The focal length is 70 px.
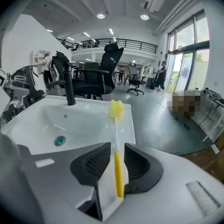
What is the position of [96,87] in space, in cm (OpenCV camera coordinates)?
(-18.7, -29.3, 75.3)

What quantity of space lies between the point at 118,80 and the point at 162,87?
2867mm

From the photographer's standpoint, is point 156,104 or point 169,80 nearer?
point 156,104

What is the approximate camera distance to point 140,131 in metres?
0.847

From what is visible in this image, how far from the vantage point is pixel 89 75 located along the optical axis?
1.094 metres

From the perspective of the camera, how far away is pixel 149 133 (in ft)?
2.657

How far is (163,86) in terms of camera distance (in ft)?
9.765

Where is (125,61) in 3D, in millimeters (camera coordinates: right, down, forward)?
(1094, -4646, 5034)

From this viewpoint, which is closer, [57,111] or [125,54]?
[57,111]

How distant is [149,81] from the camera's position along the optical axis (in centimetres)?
428.0

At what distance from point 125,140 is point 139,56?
615.9cm

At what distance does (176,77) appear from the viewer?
217.9cm

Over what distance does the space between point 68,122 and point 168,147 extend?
3.464 ft

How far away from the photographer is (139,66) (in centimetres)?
534.8

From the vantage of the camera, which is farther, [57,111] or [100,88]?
[100,88]

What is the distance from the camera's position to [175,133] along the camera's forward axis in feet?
2.549

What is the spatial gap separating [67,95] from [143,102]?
1.823 m
